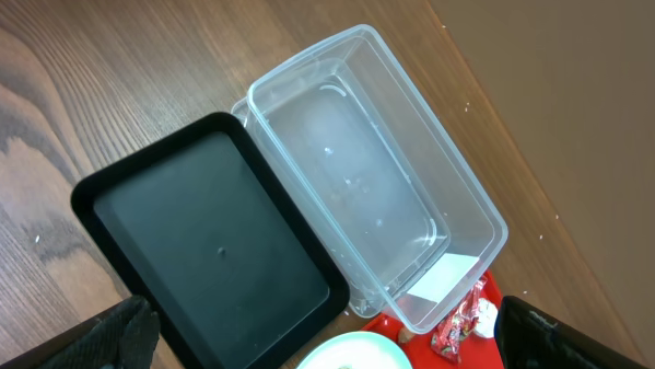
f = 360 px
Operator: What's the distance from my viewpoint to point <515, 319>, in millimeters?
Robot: Around 85 mm.
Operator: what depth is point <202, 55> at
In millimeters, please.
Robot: Around 445 mm.
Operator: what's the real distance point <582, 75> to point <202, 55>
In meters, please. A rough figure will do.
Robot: Around 0.51 m.
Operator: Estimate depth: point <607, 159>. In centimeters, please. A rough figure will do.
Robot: Around 51 cm.
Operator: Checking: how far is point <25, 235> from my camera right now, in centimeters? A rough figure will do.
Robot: Around 34 cm.
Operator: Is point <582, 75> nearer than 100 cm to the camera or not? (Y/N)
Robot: Y.
